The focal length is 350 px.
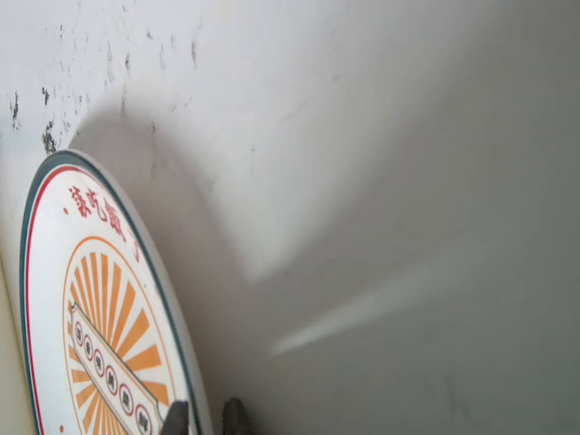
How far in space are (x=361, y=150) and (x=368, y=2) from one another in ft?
0.078

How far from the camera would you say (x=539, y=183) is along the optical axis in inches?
2.19

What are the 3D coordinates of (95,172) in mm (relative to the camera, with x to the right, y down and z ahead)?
(-67, -15, 110)

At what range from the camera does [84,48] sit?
141mm

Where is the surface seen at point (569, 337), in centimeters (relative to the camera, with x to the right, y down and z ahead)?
(3.4, 1.4, 5.5)

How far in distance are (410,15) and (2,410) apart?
1.112 ft

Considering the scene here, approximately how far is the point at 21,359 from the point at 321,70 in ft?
1.100

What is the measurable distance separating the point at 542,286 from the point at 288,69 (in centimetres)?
5.5

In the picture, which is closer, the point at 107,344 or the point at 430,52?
the point at 430,52

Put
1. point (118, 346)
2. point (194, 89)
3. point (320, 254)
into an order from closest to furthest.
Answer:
point (320, 254), point (194, 89), point (118, 346)

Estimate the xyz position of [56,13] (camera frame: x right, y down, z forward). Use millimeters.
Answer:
(-120, -100, 159)

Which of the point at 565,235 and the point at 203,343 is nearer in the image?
the point at 565,235

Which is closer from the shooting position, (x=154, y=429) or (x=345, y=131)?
(x=345, y=131)

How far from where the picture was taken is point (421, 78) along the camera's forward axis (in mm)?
63

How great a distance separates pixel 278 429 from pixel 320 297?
35 millimetres

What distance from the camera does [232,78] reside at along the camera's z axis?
8.7 centimetres

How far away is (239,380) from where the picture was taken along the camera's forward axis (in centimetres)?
9.4

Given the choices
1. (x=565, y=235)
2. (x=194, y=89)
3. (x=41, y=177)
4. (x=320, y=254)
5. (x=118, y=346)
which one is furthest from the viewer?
(x=41, y=177)

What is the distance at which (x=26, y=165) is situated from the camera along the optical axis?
0.216m

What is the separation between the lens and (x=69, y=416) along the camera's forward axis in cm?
17.4

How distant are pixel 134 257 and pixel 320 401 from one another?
2.76 inches

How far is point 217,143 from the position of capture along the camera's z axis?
92mm

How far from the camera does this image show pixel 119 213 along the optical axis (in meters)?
0.108
